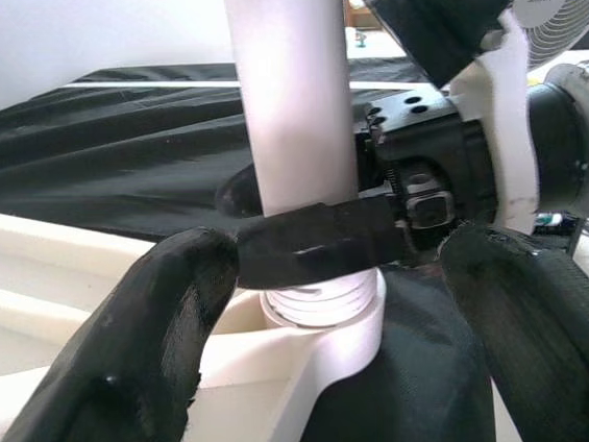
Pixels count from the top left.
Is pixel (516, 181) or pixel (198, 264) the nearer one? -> pixel (198, 264)
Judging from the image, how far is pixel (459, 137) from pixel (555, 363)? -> 8.3 cm
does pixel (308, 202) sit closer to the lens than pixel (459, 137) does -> no
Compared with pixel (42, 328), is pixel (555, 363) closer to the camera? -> yes
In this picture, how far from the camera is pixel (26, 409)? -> 5.8 cm
